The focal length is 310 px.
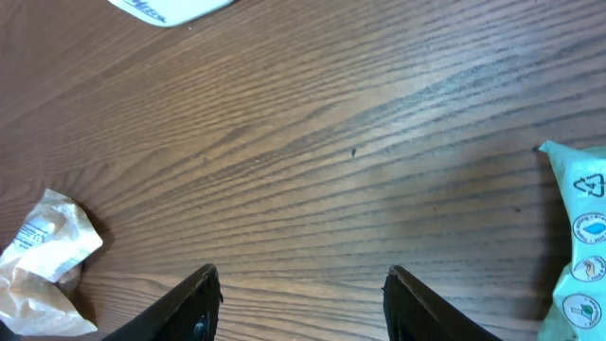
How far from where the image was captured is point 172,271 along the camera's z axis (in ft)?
0.945

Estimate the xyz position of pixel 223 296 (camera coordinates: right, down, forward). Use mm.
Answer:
(-65, 109, 261)

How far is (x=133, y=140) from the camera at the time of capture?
295 mm

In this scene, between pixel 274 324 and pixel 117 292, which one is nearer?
pixel 274 324

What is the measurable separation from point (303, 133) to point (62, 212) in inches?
12.01

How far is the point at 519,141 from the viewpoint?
0.154 meters

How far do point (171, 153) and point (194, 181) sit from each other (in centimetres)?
3.5

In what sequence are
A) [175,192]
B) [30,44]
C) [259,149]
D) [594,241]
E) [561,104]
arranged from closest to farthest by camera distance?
[594,241] → [561,104] → [259,149] → [175,192] → [30,44]

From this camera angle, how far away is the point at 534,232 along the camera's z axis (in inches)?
6.10

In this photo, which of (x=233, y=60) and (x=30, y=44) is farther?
(x=30, y=44)

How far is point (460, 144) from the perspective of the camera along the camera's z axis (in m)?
0.166

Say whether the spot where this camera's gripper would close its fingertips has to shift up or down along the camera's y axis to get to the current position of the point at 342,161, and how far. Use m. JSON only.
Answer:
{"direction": "up", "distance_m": 0.040}

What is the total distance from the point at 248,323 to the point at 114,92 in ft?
0.828

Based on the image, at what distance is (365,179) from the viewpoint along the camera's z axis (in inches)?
7.60

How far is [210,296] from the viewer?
88 millimetres

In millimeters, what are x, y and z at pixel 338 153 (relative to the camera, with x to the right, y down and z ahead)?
(25, -10, 200)

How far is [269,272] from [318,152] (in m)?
0.101

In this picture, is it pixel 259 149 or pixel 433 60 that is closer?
pixel 433 60

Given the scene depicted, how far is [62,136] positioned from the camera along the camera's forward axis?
0.356 m

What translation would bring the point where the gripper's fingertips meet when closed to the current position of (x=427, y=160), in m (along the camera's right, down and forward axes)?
(0.073, -0.040, 0.080)

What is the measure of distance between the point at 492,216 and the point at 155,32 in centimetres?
28.9

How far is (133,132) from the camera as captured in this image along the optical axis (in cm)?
29.5

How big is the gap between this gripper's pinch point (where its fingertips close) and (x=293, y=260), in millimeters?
134

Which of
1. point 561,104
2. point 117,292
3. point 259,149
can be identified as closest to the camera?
point 561,104

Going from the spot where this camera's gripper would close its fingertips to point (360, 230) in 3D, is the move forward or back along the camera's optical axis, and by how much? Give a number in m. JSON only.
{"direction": "forward", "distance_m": 0.103}

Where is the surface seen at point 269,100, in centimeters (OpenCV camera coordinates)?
(-2.2, -4.9, 21.9)

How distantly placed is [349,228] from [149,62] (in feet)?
0.745
